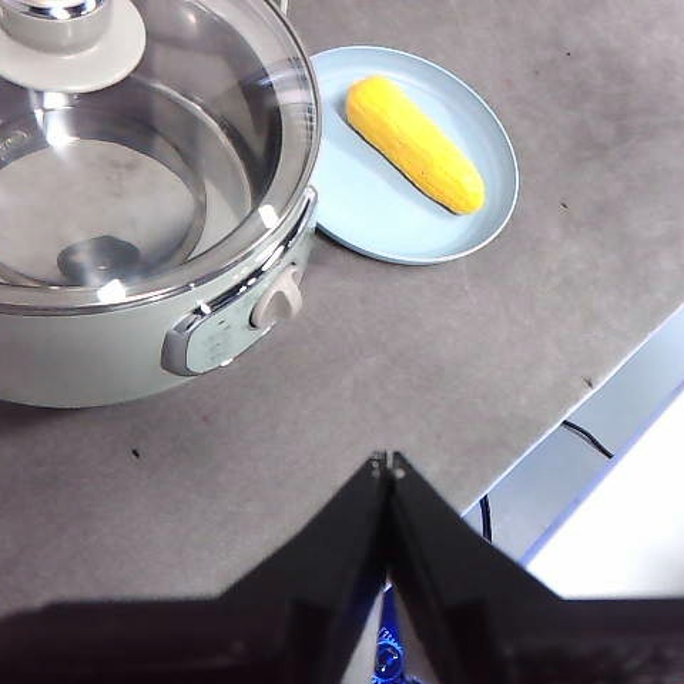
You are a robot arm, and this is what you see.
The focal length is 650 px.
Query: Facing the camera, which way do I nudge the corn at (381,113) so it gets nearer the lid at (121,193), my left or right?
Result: right
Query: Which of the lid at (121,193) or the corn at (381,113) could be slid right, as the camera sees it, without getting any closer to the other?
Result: the corn
